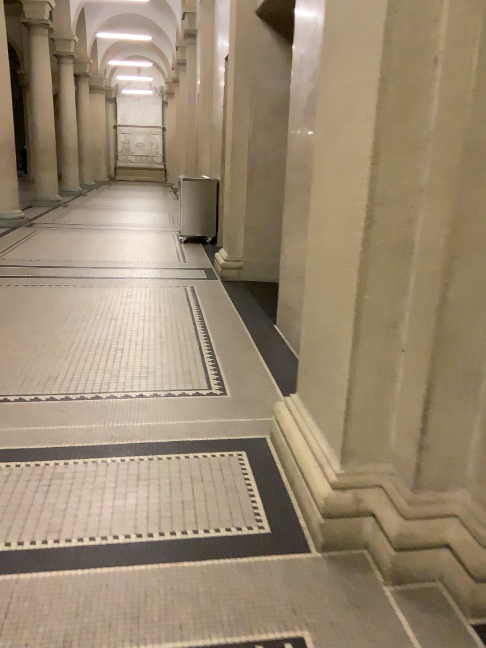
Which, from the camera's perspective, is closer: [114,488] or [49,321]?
[114,488]

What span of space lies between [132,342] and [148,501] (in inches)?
76.1

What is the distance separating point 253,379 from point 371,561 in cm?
164

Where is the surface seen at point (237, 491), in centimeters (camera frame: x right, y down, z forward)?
(-2, 68, 225)

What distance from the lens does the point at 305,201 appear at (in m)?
3.95

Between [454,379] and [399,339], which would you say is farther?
[399,339]

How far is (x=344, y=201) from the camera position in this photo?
2.01m

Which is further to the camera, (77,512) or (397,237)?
(77,512)

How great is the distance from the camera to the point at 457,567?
1.70 m

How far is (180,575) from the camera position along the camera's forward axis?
1785 millimetres

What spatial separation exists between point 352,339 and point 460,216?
1.69 feet

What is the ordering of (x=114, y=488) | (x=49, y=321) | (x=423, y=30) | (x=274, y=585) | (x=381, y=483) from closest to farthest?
(x=423, y=30)
(x=274, y=585)
(x=381, y=483)
(x=114, y=488)
(x=49, y=321)

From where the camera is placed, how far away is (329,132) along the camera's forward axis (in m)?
2.05

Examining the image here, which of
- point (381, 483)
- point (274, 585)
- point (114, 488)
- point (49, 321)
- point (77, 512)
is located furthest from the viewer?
point (49, 321)

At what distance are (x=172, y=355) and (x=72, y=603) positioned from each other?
217 centimetres

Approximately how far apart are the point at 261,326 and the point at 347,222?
2463 mm

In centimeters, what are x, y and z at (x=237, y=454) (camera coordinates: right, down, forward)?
(-2, 60, 253)

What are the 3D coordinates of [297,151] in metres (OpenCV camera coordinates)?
(0.40, -1.27, 4.04)

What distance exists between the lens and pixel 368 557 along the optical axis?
1.88 metres

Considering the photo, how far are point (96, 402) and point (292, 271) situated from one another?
6.07ft

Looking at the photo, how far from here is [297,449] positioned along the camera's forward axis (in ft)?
7.60

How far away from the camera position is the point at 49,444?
2543 millimetres

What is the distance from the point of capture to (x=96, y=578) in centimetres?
175
